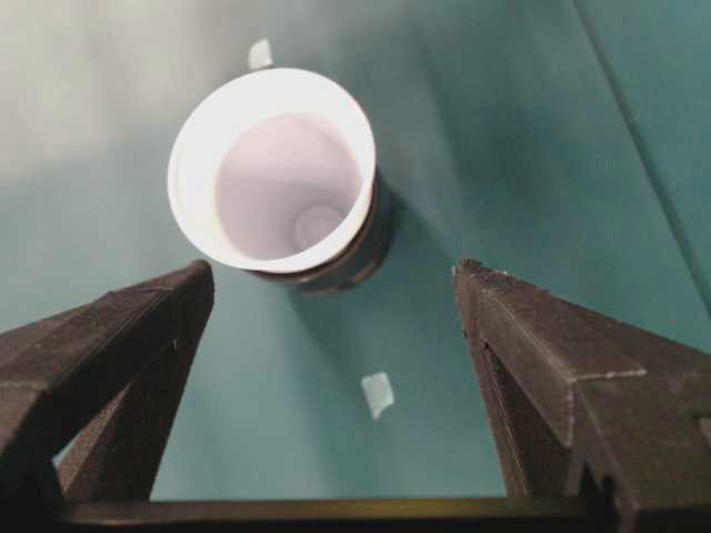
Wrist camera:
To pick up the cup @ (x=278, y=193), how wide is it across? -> Around 92 millimetres
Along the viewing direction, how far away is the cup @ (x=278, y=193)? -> Around 331 millimetres
